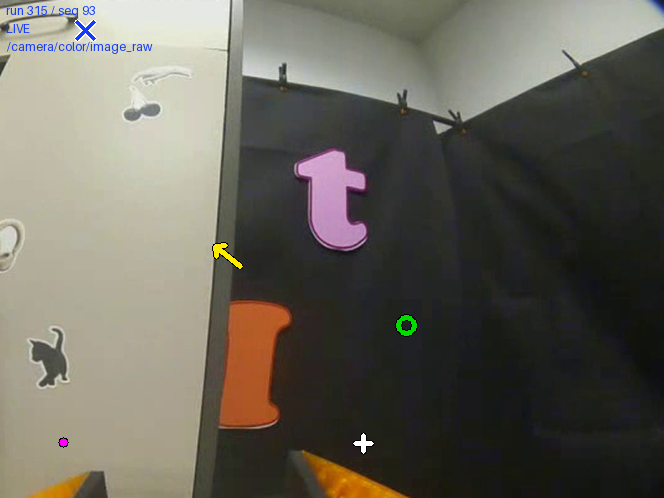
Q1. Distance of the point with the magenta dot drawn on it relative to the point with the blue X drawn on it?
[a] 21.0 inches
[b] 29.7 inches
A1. [a] 21.0 inches

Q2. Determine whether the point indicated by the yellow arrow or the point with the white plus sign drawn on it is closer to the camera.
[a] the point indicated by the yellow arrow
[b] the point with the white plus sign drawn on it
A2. [a] the point indicated by the yellow arrow

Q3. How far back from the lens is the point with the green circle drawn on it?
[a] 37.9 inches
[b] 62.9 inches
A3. [a] 37.9 inches

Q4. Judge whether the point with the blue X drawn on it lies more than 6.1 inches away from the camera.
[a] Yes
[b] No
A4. [a] Yes

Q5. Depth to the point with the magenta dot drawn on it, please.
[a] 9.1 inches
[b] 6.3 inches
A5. [a] 9.1 inches

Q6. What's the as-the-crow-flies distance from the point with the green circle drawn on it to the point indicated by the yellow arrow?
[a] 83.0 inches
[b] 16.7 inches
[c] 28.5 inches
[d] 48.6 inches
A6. [c] 28.5 inches

